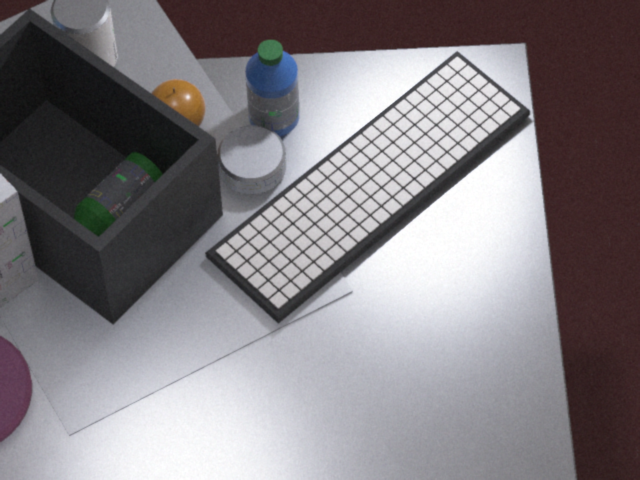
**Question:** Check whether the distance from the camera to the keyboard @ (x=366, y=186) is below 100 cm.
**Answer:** no

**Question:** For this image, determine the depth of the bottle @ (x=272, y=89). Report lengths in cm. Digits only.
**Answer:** 279

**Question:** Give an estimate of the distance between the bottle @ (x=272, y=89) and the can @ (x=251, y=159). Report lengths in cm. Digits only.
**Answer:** 9

